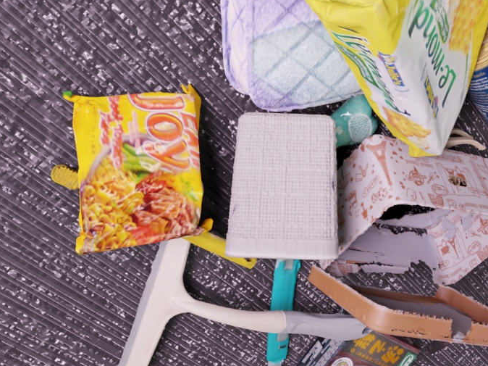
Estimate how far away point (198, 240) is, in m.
0.56
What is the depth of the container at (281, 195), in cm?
55.7
